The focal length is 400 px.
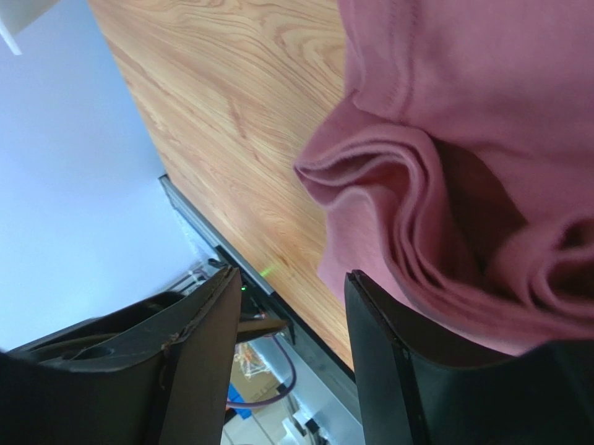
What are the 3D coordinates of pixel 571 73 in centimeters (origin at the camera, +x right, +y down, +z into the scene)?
(7.4, -4.0, 10.7)

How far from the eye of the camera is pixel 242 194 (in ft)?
1.367

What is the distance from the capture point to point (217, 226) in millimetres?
611

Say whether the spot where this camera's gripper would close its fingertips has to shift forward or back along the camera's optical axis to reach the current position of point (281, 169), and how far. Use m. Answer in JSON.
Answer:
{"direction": "forward", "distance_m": 0.153}

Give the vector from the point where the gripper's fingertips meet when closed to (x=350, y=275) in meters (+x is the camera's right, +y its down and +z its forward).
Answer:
(0.020, 0.001, -0.016)

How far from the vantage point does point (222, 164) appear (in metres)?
0.413

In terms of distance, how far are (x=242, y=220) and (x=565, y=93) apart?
390 mm

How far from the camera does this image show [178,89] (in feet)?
1.282

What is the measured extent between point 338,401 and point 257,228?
325 millimetres

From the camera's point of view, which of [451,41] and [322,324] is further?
[322,324]

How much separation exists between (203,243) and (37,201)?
0.940 ft

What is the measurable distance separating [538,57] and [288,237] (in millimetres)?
285

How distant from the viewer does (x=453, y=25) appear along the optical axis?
124 mm

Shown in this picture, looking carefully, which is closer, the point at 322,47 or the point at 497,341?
the point at 497,341

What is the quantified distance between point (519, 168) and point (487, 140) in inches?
0.55

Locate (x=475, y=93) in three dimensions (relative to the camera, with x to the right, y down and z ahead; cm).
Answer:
(5.8, -4.2, 13.0)

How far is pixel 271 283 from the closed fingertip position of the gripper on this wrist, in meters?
0.397

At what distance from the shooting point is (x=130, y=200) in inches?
29.98

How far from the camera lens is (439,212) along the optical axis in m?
0.148

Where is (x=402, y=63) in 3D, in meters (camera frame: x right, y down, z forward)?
(0.037, -0.055, 0.139)

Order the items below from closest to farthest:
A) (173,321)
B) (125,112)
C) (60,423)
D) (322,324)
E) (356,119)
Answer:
(60,423) < (173,321) < (356,119) < (322,324) < (125,112)

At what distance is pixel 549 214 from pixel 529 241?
0.035 feet

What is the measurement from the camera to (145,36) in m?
0.380

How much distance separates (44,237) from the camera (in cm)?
69.1

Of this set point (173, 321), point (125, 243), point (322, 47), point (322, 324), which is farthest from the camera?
point (125, 243)

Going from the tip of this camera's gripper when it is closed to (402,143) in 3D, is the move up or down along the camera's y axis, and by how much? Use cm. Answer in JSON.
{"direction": "up", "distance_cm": 4.6}

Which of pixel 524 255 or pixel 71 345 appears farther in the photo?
pixel 71 345
